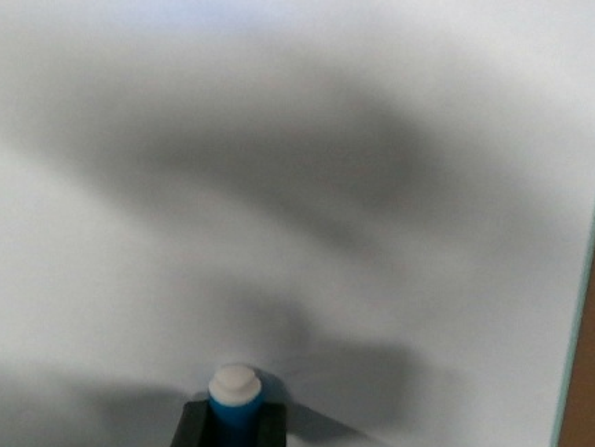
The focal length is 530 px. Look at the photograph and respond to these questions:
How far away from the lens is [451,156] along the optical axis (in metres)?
0.139

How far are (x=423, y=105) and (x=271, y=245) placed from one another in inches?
2.13

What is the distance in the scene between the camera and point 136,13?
133 millimetres

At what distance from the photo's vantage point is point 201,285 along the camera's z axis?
0.152m

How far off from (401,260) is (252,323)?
0.153ft

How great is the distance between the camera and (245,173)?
14.3 cm

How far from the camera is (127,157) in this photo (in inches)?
5.60

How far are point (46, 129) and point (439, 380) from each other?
132 mm

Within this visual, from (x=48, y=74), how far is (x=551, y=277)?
0.145 m

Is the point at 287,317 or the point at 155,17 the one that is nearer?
the point at 155,17

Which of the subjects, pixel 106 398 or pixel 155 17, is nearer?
pixel 155 17

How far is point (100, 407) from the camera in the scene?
0.164m

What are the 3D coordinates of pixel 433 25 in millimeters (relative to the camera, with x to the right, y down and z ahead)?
(33, -48, 131)

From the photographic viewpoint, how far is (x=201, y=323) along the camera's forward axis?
15.5cm

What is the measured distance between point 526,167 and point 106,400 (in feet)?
0.462

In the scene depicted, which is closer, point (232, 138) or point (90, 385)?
point (232, 138)

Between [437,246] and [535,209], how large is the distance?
0.027m

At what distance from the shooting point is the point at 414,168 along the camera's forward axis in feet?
0.461

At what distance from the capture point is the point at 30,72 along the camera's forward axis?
5.40 inches

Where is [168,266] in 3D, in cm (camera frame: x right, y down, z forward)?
(-3.7, 1.2, 15.0)

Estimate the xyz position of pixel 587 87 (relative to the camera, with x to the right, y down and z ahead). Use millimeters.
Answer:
(71, -33, 134)
